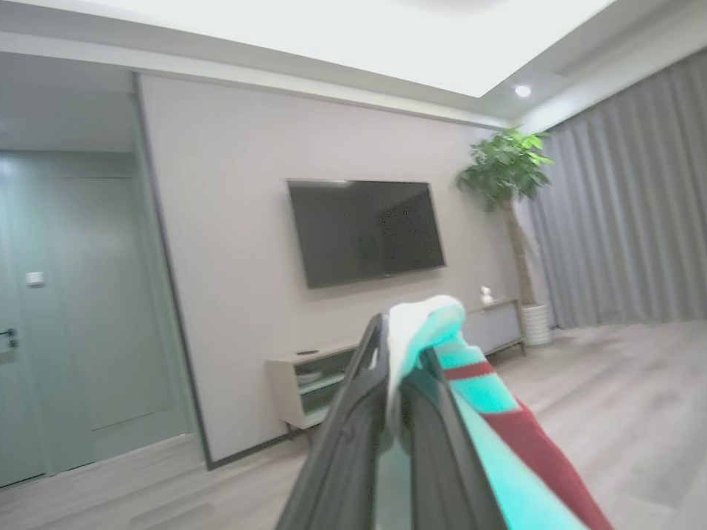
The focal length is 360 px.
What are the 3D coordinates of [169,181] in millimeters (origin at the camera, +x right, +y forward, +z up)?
(-1001, 2125, 451)

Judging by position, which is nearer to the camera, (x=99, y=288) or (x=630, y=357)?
(x=630, y=357)

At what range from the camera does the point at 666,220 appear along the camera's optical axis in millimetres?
2783

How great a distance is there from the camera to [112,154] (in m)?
3.119

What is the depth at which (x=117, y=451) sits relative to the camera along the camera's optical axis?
2655 millimetres

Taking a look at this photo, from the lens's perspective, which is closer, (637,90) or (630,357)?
(630,357)

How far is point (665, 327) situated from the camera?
260.6 cm

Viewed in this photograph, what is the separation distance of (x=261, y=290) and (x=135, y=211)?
156.1 centimetres

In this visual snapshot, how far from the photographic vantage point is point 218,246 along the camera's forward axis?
2.165 metres

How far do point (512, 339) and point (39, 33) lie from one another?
348.3cm

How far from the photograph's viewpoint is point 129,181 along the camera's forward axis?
312.9 cm

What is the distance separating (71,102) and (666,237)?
4.436m

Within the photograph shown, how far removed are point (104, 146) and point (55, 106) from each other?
0.555 m

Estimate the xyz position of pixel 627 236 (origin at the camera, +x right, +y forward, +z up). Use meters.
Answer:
(2.468, 3.039, 0.267)

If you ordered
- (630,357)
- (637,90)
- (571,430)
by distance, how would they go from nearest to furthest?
1. (571,430)
2. (630,357)
3. (637,90)

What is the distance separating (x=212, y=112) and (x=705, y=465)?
9.225ft

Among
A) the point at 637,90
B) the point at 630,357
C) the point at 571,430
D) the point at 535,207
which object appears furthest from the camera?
the point at 535,207

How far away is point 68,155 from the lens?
297.8 centimetres

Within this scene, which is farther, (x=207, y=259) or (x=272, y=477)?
(x=207, y=259)

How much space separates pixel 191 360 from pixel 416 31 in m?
2.608

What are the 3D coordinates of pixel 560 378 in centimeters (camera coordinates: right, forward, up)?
(125.8, 204.7, -69.2)

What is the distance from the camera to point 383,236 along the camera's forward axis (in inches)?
103.41

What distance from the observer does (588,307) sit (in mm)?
3356
